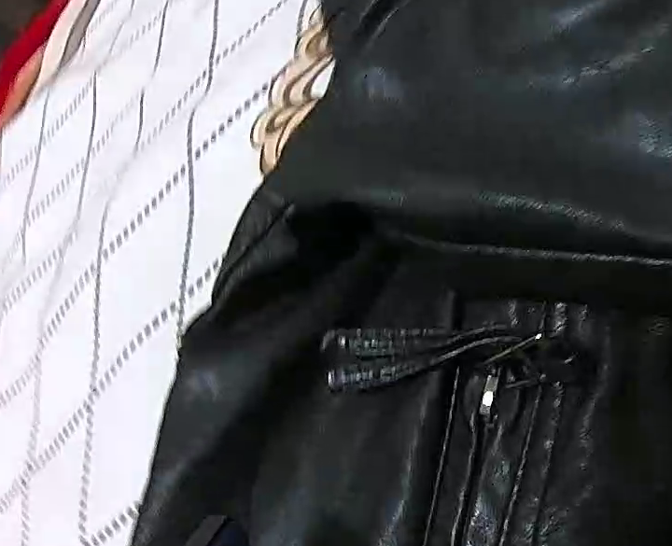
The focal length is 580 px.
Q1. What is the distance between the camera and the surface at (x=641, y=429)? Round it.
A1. 11cm

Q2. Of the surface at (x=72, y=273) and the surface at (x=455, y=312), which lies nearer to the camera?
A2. The surface at (x=455, y=312)

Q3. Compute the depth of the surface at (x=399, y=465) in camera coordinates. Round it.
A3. 13cm

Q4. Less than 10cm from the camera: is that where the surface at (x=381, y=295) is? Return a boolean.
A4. False

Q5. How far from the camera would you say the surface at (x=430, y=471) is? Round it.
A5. 13cm

